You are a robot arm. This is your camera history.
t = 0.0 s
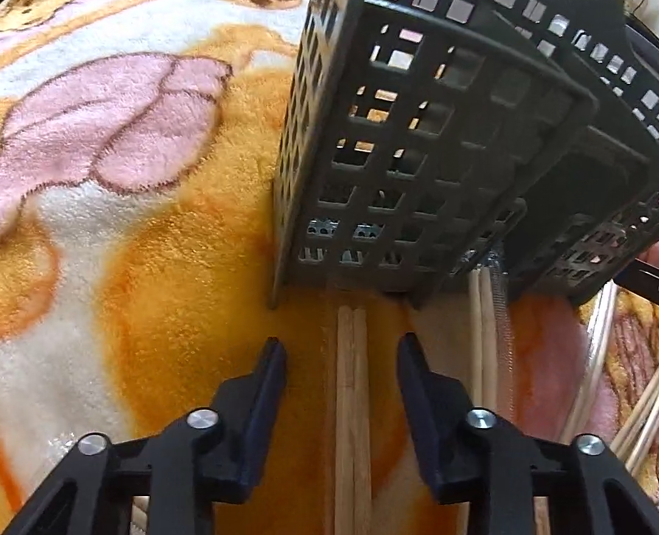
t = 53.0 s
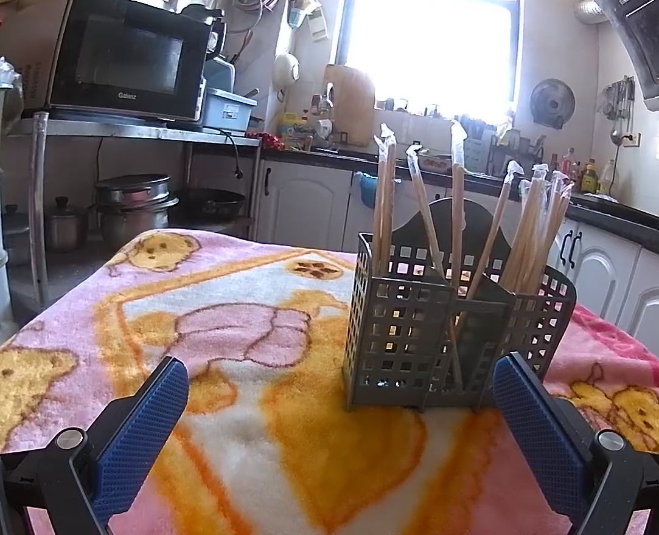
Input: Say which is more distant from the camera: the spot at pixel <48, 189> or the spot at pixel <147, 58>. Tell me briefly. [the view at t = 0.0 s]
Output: the spot at pixel <147, 58>
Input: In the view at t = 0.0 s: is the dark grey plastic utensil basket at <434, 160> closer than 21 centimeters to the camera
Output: Yes.
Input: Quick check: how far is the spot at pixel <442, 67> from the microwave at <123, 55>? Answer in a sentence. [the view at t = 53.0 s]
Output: I'd say 191.9 centimeters.
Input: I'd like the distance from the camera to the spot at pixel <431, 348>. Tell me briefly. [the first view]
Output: 14.2 centimeters.
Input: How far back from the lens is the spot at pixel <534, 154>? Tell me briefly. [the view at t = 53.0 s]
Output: Around 182.1 centimeters.
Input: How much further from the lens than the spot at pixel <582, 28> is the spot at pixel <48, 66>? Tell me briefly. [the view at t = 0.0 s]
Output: About 6.6 centimeters.
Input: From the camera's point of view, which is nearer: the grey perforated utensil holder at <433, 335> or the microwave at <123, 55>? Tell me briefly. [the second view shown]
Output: The grey perforated utensil holder, I think.
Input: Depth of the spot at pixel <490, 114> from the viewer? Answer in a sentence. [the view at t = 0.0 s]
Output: That's 7.5 centimeters.
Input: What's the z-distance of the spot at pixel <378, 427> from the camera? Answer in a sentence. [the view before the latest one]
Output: The depth is 12.0 centimeters.
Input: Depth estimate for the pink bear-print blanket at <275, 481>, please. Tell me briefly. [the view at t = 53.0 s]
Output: 19.4 centimeters from the camera.
